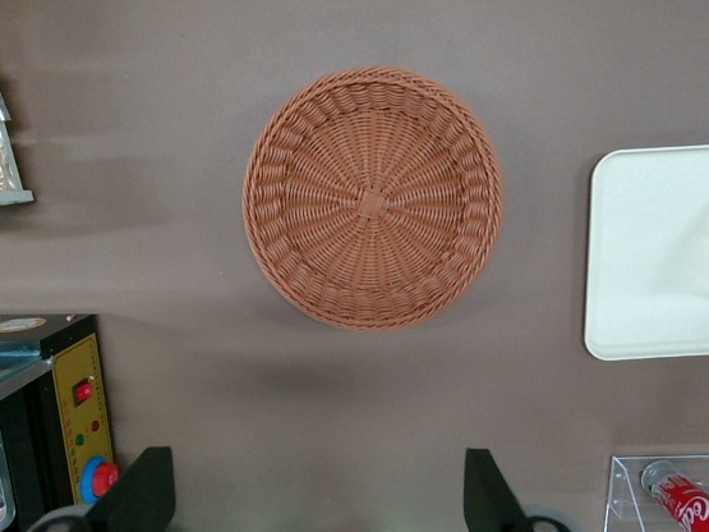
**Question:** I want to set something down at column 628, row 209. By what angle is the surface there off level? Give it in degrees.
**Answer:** 1°

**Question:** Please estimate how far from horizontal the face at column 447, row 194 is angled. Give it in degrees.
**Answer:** 2°

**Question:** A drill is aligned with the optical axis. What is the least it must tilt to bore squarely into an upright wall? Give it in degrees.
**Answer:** 80°

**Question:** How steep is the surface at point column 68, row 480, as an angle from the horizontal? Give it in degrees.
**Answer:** 79°

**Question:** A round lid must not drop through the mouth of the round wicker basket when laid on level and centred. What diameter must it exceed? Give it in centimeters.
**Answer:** 27.4 cm

